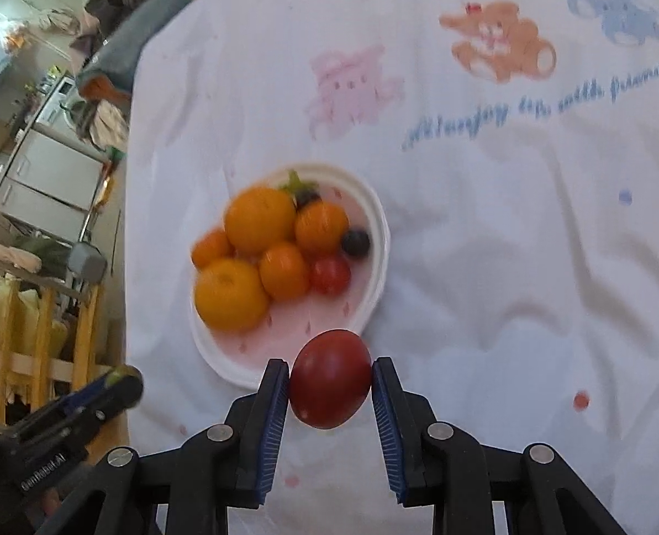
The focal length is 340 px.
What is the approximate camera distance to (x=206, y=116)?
1.428 feet

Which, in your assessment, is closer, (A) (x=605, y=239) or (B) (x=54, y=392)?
(A) (x=605, y=239)

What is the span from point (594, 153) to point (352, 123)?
0.716 feet

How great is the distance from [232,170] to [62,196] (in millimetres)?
2427

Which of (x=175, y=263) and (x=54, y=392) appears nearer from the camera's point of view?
(x=175, y=263)

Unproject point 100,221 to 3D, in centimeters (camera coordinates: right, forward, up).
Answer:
(-161.2, 200.2, 34.5)

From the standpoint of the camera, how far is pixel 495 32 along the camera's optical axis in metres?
0.249

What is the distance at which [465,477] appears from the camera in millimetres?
56

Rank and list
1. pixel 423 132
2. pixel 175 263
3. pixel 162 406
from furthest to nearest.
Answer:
1. pixel 175 263
2. pixel 162 406
3. pixel 423 132

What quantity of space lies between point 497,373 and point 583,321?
2.48 inches

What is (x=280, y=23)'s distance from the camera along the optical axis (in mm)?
430

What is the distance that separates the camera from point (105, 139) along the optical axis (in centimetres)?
73.6

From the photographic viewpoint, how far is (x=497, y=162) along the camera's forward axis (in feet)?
0.717

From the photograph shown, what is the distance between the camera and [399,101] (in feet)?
0.934

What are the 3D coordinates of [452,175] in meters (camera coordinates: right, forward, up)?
(0.090, 0.235, 0.068)

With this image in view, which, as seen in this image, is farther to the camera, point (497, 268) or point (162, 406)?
point (162, 406)

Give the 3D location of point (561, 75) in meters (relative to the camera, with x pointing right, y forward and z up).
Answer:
(0.194, 0.203, 0.165)

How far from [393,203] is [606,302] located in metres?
0.170

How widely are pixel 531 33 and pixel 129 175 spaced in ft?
1.833

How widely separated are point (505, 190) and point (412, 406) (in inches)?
7.16

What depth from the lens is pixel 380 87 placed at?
1.000 ft

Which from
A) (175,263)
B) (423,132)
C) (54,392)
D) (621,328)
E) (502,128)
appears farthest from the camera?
(54,392)

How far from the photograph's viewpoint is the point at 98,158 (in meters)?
2.179
